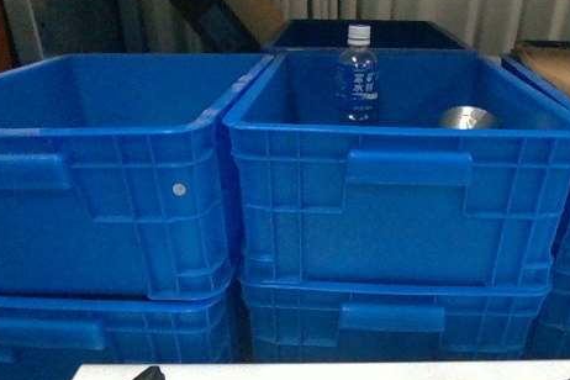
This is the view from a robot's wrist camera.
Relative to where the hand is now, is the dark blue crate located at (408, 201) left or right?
right

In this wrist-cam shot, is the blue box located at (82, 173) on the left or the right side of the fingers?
left

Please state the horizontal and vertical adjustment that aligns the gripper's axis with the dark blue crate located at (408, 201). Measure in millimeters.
65 mm to the right / 112 mm down

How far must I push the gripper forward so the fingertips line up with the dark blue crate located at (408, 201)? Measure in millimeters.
336 mm

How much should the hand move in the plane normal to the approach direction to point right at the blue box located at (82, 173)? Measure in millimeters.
206 mm to the left / 75 mm down

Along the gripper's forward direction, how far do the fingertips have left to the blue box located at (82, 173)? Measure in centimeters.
31.0 cm

